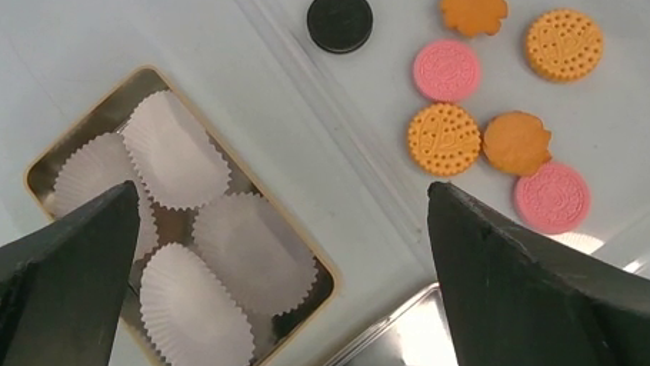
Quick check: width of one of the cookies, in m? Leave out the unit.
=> 0.045
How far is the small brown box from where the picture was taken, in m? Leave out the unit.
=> 0.367
